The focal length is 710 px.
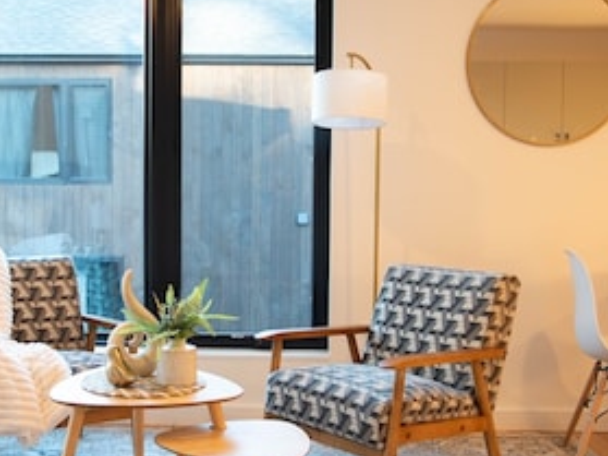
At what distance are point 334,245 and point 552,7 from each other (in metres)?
1.47

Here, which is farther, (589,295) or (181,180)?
(181,180)

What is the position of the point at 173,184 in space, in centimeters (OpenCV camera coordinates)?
(-65, -22, 347)

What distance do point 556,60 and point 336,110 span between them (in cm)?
124

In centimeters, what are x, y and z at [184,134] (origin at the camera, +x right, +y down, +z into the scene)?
(-60, -46, 348)

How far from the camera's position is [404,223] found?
135 inches

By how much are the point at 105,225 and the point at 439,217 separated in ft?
5.33

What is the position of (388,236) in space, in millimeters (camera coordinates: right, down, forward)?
(388, 40, 3429)

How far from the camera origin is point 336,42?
336 centimetres

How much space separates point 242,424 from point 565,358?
2.06 m

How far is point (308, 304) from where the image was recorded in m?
3.58

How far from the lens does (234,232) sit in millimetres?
3529

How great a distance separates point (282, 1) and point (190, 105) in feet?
2.22

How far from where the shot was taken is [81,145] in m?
3.47

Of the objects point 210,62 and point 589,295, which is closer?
point 589,295

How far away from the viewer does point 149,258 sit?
11.5 ft

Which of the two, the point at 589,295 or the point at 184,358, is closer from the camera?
the point at 184,358

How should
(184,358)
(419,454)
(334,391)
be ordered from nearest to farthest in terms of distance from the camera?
(184,358) < (334,391) < (419,454)

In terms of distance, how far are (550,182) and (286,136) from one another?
124cm

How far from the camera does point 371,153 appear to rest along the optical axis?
11.1 feet

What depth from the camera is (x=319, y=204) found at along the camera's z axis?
3.50 m

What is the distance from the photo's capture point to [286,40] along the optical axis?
11.5 feet

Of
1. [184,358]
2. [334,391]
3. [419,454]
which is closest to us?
[184,358]
